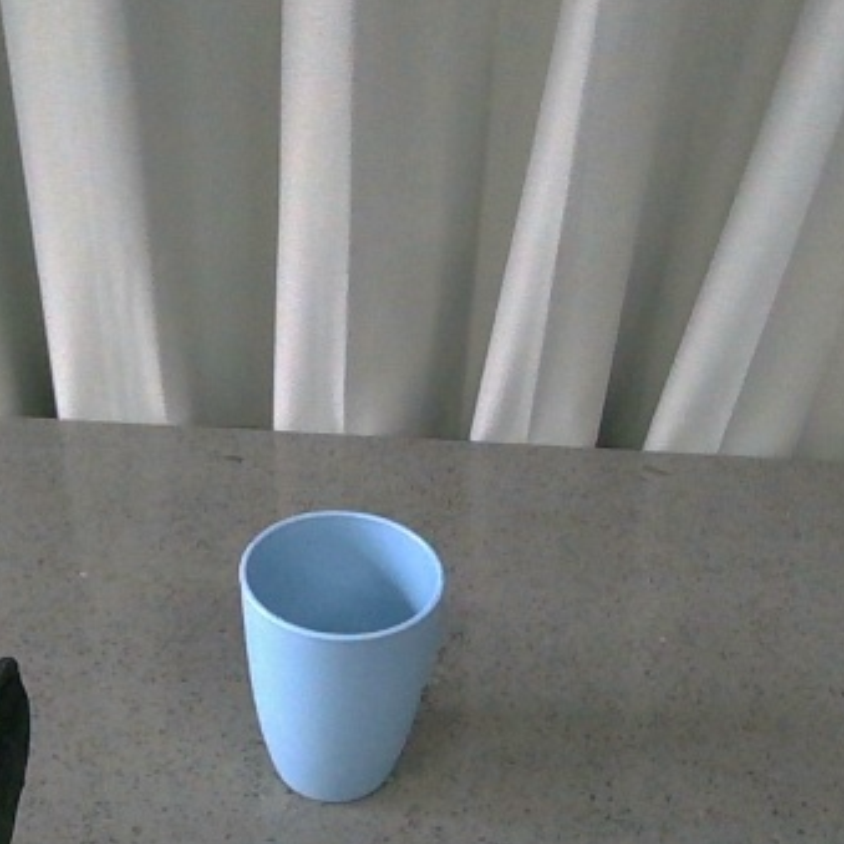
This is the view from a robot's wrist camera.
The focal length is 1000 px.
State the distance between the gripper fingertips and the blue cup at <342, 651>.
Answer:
That's about 0.250 m.
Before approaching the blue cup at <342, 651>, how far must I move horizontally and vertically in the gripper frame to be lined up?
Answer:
The gripper should go 0.008 m to the left and 0.154 m down.
